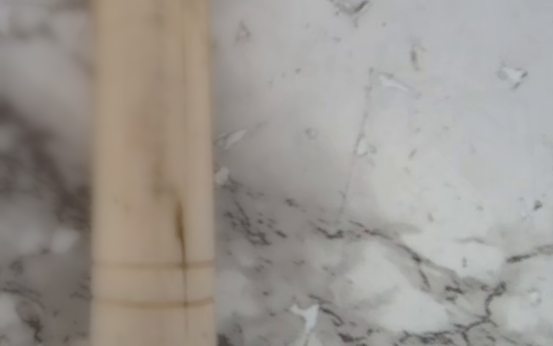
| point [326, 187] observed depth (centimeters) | 11.8 |
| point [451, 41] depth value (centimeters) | 13.4 |
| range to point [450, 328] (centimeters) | 12.8 |
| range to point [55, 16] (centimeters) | 9.4 |
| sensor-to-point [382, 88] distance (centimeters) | 12.5 |
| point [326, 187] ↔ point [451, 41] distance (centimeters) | 4.8 |
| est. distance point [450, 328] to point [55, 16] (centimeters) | 11.4 |
